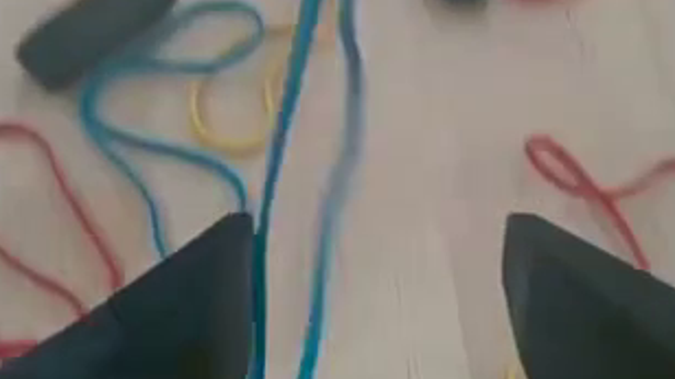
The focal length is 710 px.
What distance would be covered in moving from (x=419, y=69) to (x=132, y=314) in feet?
0.675

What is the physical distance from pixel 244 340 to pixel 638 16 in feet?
0.814

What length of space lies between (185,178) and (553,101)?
13.5 centimetres

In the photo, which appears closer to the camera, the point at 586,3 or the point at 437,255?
the point at 437,255

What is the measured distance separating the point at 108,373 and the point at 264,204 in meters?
0.169

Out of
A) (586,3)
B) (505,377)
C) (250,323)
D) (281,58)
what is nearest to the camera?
(250,323)

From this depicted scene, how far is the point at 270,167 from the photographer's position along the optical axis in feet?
0.774

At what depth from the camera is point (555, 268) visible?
0.089 m

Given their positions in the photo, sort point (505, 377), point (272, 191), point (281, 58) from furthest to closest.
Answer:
point (281, 58), point (272, 191), point (505, 377)

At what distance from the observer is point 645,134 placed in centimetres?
25.8

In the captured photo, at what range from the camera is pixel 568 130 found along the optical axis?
25.5 cm

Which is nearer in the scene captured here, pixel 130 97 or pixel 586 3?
pixel 130 97

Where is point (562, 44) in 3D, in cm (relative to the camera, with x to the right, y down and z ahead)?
(8.7, -5.6, 27.5)

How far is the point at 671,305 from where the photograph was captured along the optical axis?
0.251 ft

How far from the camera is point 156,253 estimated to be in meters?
0.218

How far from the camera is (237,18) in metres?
0.265

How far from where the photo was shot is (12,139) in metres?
0.231

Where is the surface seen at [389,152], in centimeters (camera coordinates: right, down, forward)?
(1.7, -1.3, 24.3)

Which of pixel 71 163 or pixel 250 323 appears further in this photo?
pixel 71 163

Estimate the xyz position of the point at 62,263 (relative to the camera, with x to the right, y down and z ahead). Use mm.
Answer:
(-82, 22, 213)

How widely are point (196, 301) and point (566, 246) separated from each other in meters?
0.048

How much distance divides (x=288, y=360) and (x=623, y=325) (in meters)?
0.143

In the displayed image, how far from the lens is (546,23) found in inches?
11.01
